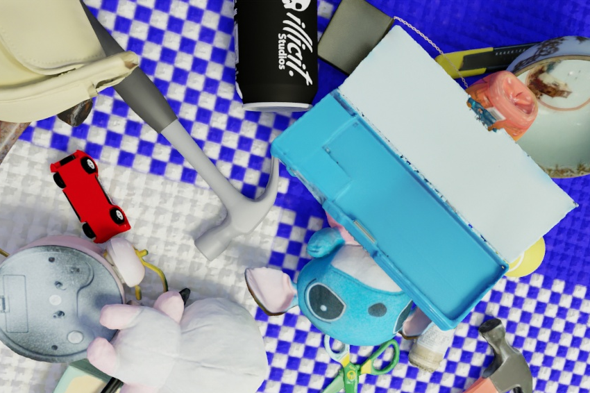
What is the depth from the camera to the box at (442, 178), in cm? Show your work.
Opposite edges: (325, 96), (502, 277)
Actual span parallel to the image plane ≈ 24.3 cm
Span in pixels = √((502 − 325)² + (277 − 96)²) = 253 px
Focal length ≈ 640 px
Distance from the camera = focal length × actual span ÷ span in pixels = 640 × 24.3 ÷ 253 = 61.5 cm
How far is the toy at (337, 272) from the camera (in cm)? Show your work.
Opposite edges: (316, 231), (414, 337)
Actual span parallel to the image plane ≈ 14.9 cm
Span in pixels = √((414 − 316)² + (337 − 231)²) = 144 px
Distance from the camera = focal length × actual span ÷ span in pixels = 640 × 14.9 ÷ 144 = 66.2 cm
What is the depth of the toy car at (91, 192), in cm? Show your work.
Opposite edges: (66, 156), (112, 237)
Actual span parallel to the image plane ≈ 9.0 cm
Span in pixels = √((112 − 66)² + (237 − 156)²) = 93 px
Distance from the camera = focal length × actual span ÷ span in pixels = 640 × 9.0 ÷ 93 = 61.9 cm
